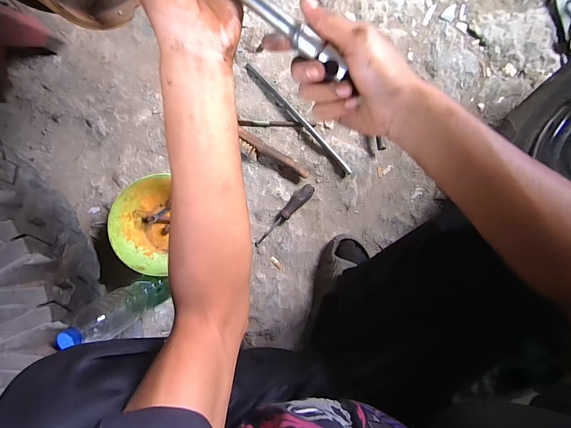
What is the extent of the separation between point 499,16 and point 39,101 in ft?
3.56

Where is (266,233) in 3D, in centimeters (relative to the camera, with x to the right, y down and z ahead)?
(-4.2, 4.4, 68.3)

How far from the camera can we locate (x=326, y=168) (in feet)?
2.30

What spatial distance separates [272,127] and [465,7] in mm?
580

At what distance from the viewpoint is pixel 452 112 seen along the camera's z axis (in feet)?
0.81

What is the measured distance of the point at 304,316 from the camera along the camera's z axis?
0.67m

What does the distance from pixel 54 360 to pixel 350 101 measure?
0.35 m

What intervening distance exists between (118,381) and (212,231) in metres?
0.15

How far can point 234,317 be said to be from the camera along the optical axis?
12.51 inches

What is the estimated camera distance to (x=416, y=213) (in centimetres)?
71.3

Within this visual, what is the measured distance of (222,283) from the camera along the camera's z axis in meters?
0.30

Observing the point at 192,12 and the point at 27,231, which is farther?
the point at 27,231

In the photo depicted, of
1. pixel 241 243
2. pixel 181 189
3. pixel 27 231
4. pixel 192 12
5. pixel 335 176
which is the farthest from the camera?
pixel 335 176

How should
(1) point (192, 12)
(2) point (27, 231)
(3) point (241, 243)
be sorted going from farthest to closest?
(2) point (27, 231) > (3) point (241, 243) > (1) point (192, 12)

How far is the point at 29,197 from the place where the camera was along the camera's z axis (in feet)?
1.53

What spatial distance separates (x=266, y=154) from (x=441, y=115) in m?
0.46

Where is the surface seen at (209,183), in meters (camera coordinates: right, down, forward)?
(-0.068, -0.027, 0.272)

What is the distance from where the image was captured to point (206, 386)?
0.839ft

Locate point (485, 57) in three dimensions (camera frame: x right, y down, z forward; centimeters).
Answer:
(50.7, -39.8, 77.1)

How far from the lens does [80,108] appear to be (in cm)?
62.9

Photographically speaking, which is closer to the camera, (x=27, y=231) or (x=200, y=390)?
(x=200, y=390)

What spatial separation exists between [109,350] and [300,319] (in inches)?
17.59

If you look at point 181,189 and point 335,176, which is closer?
point 181,189
